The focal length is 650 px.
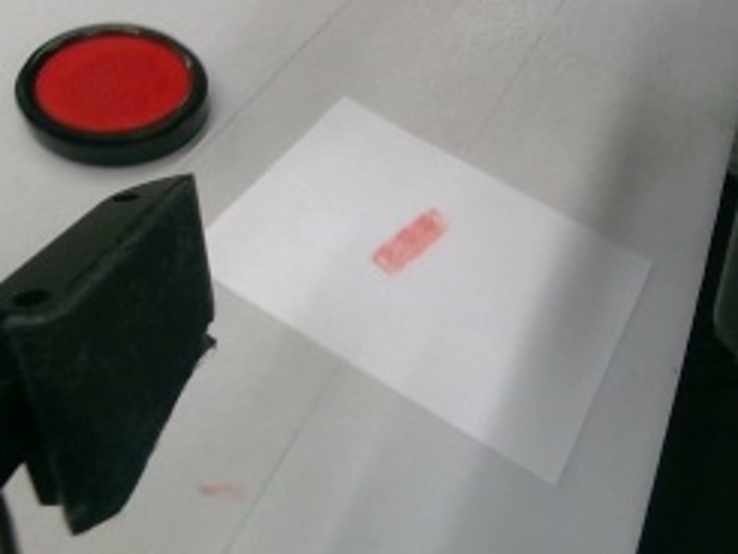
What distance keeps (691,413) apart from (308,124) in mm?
186

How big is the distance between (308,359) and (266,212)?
0.063 m

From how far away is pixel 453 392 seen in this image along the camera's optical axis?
215mm

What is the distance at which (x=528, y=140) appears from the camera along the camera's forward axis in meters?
0.284

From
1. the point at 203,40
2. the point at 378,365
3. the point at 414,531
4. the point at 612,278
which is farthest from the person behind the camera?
the point at 203,40

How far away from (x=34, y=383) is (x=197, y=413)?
133 millimetres

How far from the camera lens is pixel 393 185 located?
26.1 centimetres

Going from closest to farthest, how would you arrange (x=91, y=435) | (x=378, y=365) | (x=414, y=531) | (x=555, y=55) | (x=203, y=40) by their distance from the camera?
(x=91, y=435) → (x=414, y=531) → (x=378, y=365) → (x=203, y=40) → (x=555, y=55)

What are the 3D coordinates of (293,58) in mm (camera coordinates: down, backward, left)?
(-98, -295, 33)

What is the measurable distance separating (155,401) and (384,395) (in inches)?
4.96

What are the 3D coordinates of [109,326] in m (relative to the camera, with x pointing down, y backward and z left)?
(0.006, -0.082, 0.031)

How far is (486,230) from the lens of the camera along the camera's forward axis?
0.833 ft

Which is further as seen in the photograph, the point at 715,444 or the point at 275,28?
the point at 275,28

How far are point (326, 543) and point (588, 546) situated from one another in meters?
0.078

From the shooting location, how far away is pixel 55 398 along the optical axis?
7.4 centimetres

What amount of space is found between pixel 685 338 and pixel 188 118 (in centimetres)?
20.6

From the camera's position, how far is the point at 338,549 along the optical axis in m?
0.184

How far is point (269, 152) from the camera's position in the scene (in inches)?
10.36

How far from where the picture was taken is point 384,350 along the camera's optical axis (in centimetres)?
22.0

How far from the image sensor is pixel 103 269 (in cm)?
8.2

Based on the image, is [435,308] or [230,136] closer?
[435,308]

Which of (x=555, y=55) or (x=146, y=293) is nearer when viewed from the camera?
(x=146, y=293)

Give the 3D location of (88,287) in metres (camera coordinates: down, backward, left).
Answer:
(0.001, -0.078, 0.032)
